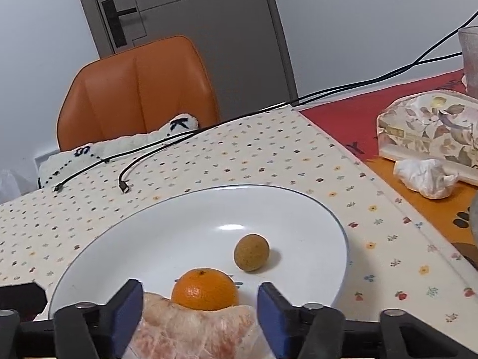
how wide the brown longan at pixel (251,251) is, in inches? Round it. 1 in wide.
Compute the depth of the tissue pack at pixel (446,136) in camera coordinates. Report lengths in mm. Approximately 283 mm.
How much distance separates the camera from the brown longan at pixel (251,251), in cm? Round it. It's 26 cm away.
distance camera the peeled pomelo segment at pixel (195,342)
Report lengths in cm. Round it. Roughly 20 cm from the viewpoint.
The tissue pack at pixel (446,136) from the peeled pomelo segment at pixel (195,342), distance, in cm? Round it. About 28 cm apart.
